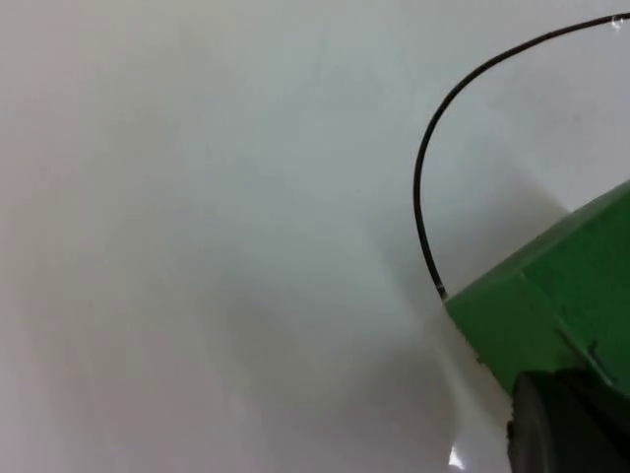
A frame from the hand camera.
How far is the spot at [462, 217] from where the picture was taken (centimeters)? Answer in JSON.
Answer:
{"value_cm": 18.2}
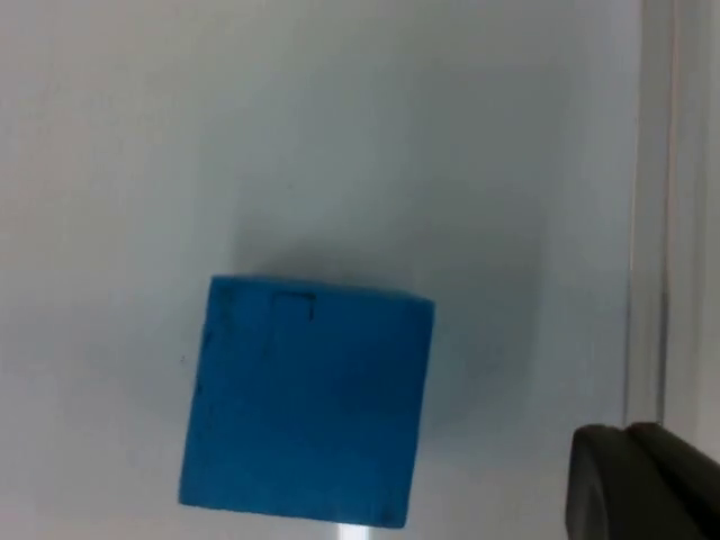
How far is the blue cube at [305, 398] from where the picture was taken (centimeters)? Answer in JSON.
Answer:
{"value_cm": 14.1}
